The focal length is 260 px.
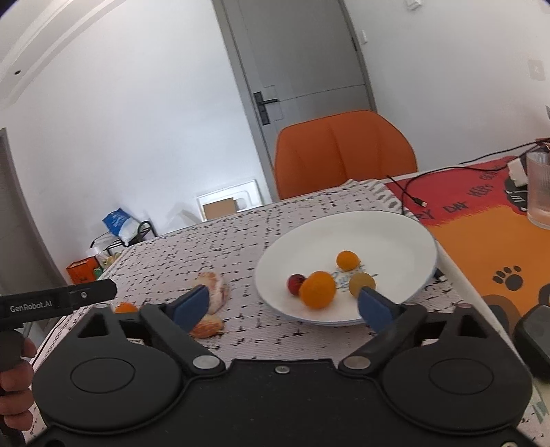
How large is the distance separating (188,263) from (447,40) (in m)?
1.07

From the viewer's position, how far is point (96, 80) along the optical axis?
1408mm

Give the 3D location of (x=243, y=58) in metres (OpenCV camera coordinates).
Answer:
(-0.259, -1.139, 1.436)

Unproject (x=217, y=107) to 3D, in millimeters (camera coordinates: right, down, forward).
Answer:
(-448, -831, 1591)

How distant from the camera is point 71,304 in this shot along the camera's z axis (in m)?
0.14

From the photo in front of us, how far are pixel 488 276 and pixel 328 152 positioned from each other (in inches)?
26.53

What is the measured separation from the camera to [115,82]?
1441mm

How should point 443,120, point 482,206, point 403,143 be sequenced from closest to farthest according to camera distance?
1. point 482,206
2. point 403,143
3. point 443,120

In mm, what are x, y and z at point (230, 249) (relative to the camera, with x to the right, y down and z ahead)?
(-90, 37, 437)

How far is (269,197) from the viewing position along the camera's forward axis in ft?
6.09

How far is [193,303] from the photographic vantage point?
110mm

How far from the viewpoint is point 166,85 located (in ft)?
4.92

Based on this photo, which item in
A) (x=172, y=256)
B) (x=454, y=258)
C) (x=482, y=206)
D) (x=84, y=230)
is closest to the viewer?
(x=454, y=258)

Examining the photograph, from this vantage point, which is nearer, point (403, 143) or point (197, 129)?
point (403, 143)

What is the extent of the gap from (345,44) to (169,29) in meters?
1.27

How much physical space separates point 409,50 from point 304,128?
716 mm

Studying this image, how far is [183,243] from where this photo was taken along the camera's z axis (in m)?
0.53

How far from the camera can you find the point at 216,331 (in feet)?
0.85

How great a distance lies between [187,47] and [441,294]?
6.440 ft

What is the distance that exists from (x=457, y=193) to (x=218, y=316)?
45.7 centimetres

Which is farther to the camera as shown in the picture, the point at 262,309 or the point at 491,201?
the point at 491,201

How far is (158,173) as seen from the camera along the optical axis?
5.811ft

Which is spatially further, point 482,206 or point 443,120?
point 443,120
